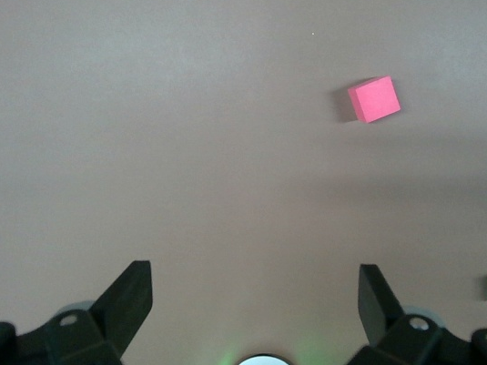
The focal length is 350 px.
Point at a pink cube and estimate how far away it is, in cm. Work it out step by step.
Position in the image: (375, 100)
Endpoints: (368, 81), (381, 117)
Span in pixels = √((381 - 368)² + (117 - 81)²) = 38 px
True span ≈ 6.2 cm
Distance = focal length · true span / span in pixels = 350 · 6.2 / 38 = 57.1 cm
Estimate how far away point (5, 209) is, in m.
0.660
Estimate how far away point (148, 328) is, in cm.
70.6
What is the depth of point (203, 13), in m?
0.601
